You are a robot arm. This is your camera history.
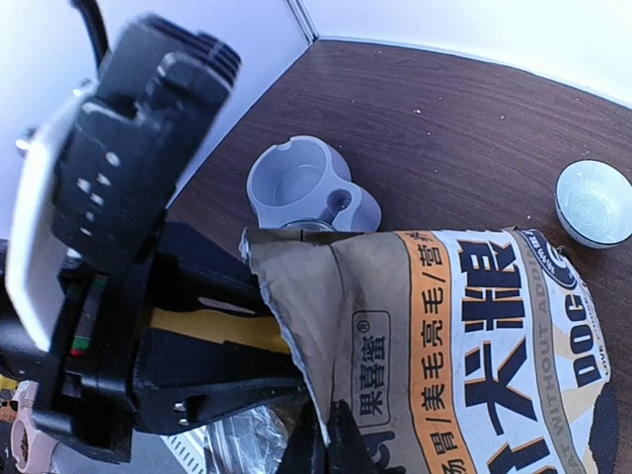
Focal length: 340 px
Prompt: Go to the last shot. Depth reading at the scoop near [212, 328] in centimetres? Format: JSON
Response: {"value_cm": 11.0}

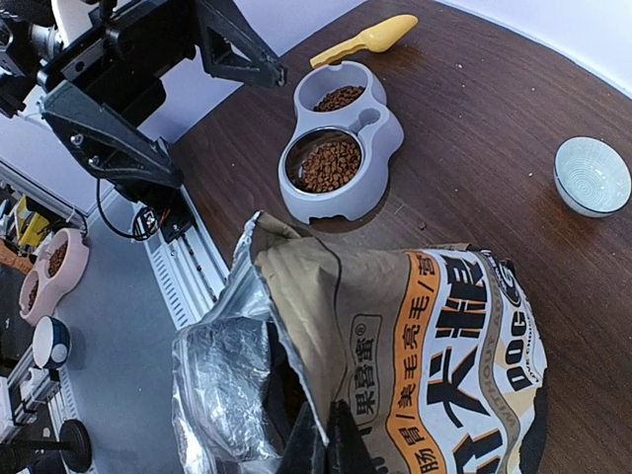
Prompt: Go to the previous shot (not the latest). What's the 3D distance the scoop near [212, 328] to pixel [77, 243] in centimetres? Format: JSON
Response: {"value_cm": 6.2}

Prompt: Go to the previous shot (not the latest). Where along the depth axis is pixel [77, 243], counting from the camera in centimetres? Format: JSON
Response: {"value_cm": 5.8}

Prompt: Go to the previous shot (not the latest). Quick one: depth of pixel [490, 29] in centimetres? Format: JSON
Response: {"value_cm": 46.9}

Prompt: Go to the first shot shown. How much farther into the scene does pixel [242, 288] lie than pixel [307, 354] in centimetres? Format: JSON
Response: {"value_cm": 3.8}

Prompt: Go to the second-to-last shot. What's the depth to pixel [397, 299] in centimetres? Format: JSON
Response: {"value_cm": 11.4}

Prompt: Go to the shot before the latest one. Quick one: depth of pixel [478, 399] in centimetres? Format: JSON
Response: {"value_cm": 10.8}

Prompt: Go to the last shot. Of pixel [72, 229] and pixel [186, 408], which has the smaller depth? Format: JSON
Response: {"value": "pixel [186, 408]"}

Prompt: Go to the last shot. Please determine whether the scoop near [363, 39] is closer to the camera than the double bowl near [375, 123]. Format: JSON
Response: {"value": false}

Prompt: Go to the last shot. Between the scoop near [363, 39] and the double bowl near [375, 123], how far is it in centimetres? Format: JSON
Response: {"value_cm": 25.5}

